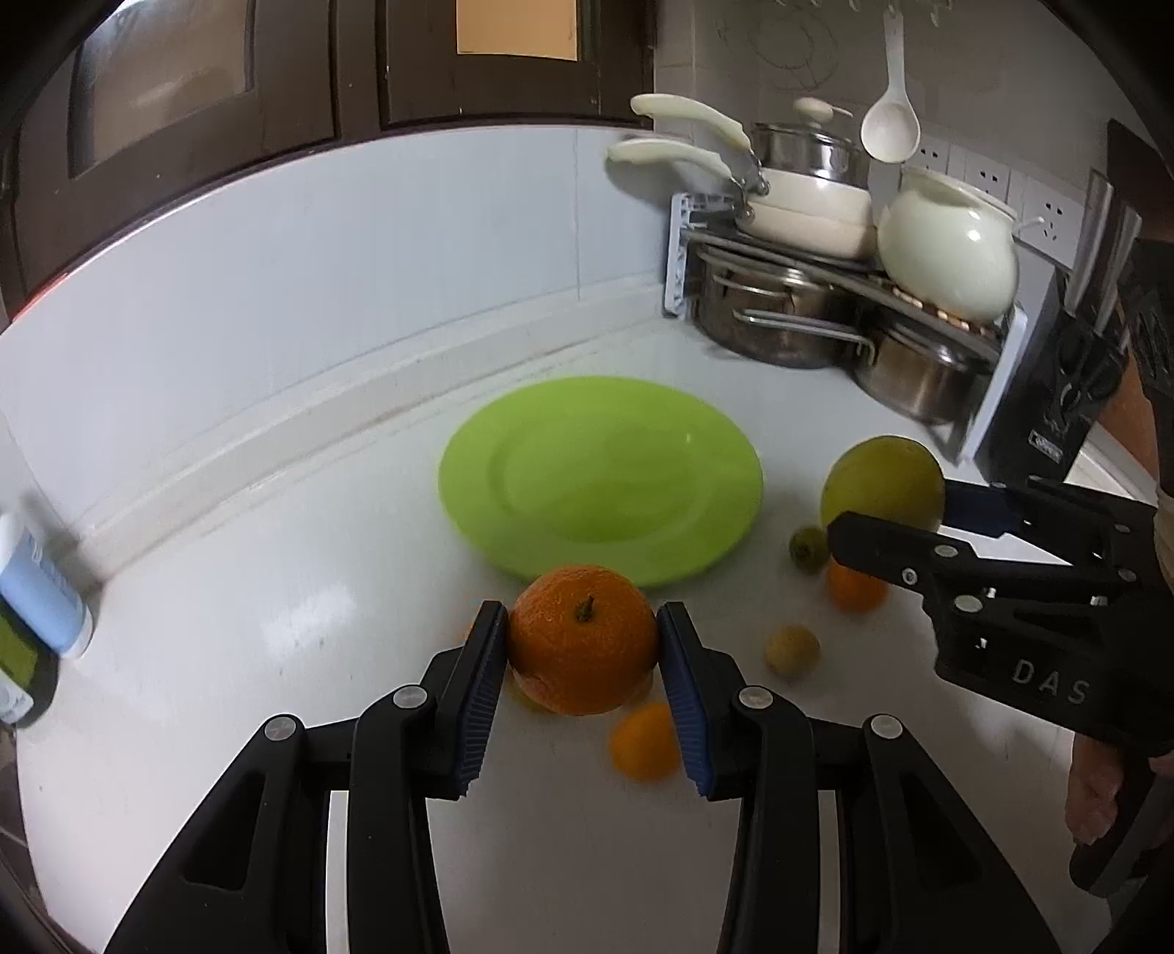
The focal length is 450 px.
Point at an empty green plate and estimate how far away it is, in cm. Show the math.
Pixel: (602, 478)
Edges: (437, 471), (763, 490)
Span in the image = sqrt((763 - 437)**2 + (490 - 471)**2) = 327 px
Real span ~ 21.7 cm
Distance from the camera = focal length * real span / span in the image = 450 * 21.7 / 327 = 29.9 cm
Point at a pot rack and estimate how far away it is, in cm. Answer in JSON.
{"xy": [891, 295], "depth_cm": 31.4}
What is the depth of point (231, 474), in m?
0.295
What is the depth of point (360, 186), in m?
0.258
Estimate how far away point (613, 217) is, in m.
0.428
